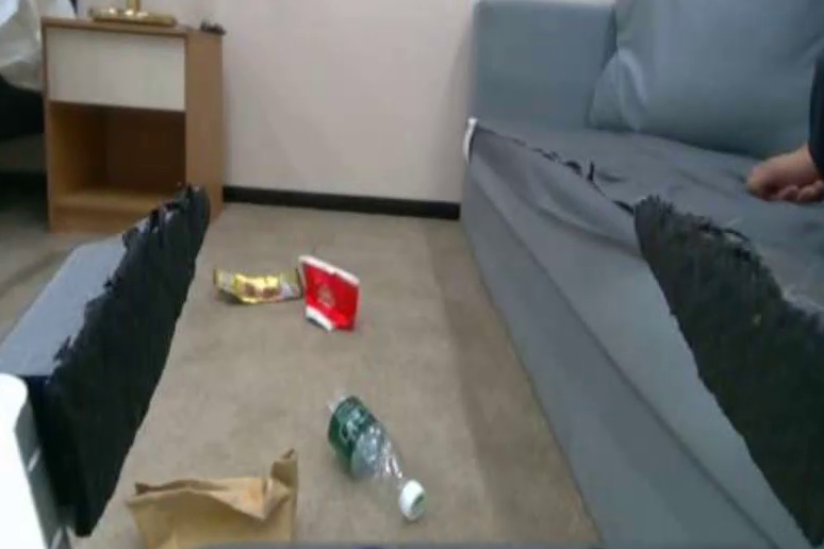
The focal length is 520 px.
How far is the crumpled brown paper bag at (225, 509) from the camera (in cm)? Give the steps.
Real size ≈ 17.6 cm
Edge pixels: (136, 528), (297, 494)
Size in pixels = √((297 - 136)² + (528 - 494)²) = 165 px
Distance from the camera = focal length × real size / size in pixels = 520 × 17.6 / 165 = 55.5 cm
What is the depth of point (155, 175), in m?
1.728
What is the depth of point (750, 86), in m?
1.113
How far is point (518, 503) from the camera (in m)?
0.693
